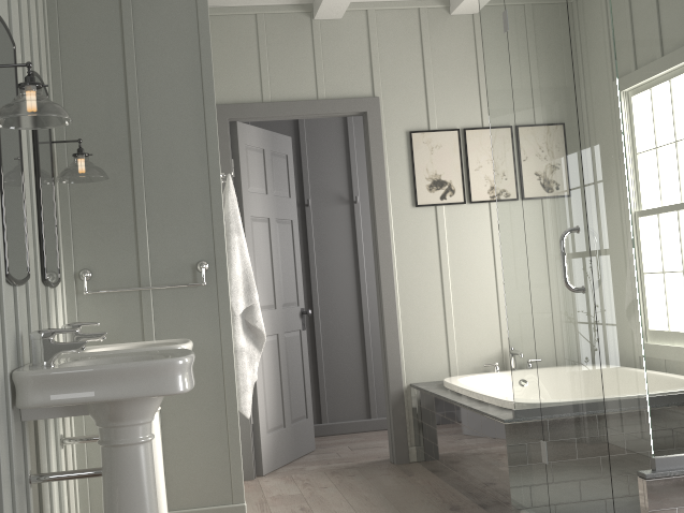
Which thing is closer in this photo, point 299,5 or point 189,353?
point 189,353

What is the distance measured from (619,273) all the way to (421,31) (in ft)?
10.4

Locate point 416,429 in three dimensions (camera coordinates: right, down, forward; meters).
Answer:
(0.43, 1.02, 5.63)

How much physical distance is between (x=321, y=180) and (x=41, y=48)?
317cm

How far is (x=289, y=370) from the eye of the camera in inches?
238

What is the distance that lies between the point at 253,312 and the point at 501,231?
4.42 feet

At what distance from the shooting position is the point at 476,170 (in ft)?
19.0

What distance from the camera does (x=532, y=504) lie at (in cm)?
393

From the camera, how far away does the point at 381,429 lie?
695 centimetres

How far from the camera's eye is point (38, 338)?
306cm

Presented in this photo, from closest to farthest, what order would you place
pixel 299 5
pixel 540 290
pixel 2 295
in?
pixel 2 295 → pixel 540 290 → pixel 299 5

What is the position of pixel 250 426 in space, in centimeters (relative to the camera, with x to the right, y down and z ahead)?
(-53, 99, 553)

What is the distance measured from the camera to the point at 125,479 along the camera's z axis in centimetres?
303

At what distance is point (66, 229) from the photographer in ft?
14.4

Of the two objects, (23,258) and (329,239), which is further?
(329,239)

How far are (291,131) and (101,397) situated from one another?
14.3 feet

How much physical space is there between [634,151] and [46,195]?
2305mm

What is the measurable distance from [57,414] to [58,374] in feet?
0.92

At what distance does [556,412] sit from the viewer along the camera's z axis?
3.59 metres

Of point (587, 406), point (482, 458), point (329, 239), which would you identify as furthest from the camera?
point (329, 239)

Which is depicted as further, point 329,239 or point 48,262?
point 329,239

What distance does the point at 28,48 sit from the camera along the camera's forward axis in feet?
12.3

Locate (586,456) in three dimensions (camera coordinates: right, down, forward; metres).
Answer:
(0.85, 0.70, 3.34)
